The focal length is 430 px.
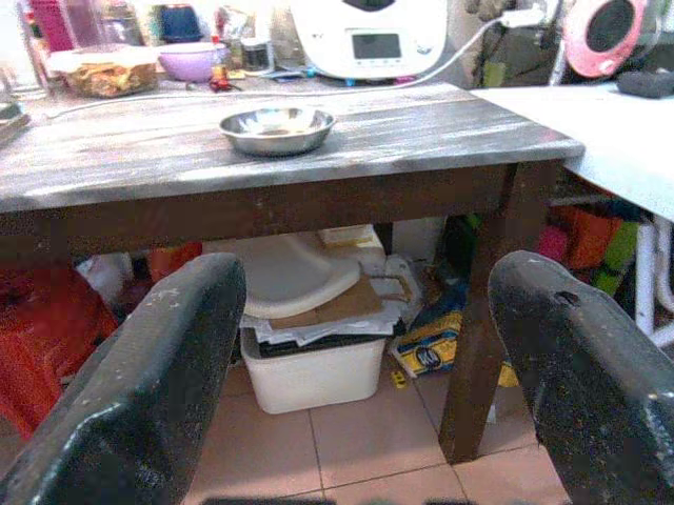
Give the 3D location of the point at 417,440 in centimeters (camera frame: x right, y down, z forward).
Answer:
(16.9, 41.9, 94.0)

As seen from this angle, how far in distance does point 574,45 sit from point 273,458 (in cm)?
99.0

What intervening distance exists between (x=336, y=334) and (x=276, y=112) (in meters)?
0.502

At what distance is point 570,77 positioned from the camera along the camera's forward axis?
0.813 metres

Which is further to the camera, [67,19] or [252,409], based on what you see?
[252,409]

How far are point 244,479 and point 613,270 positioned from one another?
3.127 ft

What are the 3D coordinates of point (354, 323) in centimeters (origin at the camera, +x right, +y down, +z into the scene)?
(2.9, 15.3, 88.8)

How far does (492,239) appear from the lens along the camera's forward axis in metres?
0.597

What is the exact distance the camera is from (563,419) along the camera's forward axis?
2.79 inches

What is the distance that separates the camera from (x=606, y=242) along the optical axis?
101.2cm

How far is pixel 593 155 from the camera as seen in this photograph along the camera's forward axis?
492mm

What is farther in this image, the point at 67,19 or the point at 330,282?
the point at 330,282

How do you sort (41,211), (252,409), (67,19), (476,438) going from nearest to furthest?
(41,211), (67,19), (476,438), (252,409)

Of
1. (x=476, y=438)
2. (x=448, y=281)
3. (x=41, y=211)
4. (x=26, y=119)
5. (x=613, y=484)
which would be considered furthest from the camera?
(x=448, y=281)

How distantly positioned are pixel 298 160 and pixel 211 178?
9.2 centimetres

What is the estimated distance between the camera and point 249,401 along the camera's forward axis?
40.67 inches

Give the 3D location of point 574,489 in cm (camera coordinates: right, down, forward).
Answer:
(3.8, 4.0, 7.0)

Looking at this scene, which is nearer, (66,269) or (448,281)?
(66,269)

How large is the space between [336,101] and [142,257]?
2.204 ft

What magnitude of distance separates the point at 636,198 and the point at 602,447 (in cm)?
47.4

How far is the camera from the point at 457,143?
1.618 feet

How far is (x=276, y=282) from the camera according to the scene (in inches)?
37.41

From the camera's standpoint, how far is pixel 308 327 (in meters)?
0.874
